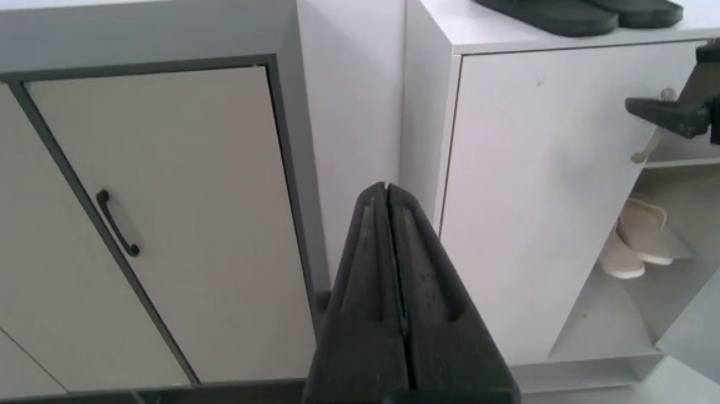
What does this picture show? A dark gripper is in front of pale cabinets, with dark footwear on top of the right one and light-coloured shoes on a shelf inside it.
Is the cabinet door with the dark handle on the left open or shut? It is shut.
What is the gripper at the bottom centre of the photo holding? It isn't holding anything; its fingers are closed together.
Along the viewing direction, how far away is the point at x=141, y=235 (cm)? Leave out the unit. 48.0
